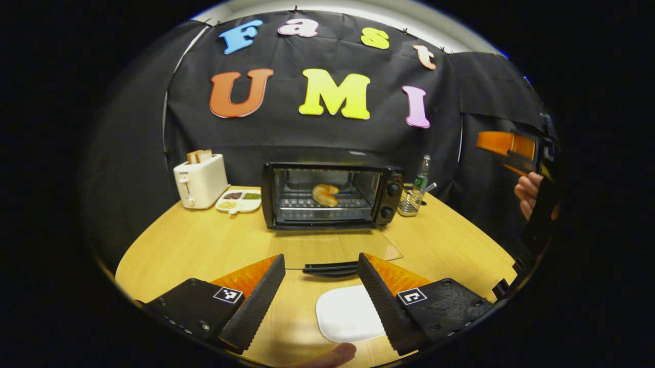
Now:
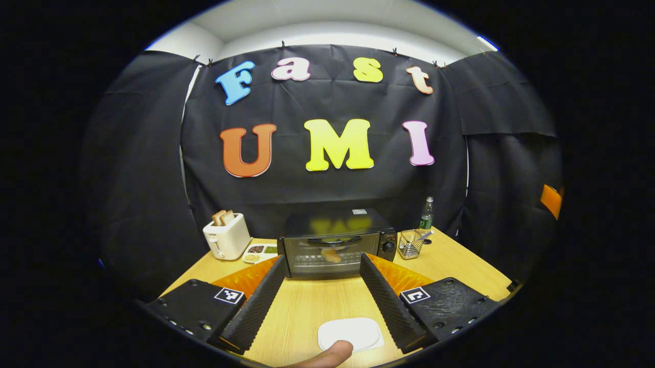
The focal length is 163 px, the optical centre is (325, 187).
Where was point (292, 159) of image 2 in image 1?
[285, 102]
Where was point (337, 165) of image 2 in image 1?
[332, 112]
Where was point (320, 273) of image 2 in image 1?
[311, 223]
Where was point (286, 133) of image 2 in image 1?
[283, 78]
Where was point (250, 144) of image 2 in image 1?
[243, 86]
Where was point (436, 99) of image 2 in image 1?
[438, 75]
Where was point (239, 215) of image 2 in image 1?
[218, 156]
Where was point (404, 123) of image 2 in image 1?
[404, 87]
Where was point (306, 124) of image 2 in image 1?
[305, 72]
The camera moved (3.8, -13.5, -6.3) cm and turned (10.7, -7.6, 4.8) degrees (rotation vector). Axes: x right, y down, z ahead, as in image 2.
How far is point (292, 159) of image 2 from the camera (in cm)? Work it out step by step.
Same point in image 1: (285, 102)
Lens distortion: too large to triangulate
Depth by eye ≈ 77.6 cm
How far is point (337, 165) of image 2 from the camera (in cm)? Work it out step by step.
Same point in image 1: (332, 112)
Lens distortion: too large to triangulate
Depth by eye ≈ 80.7 cm
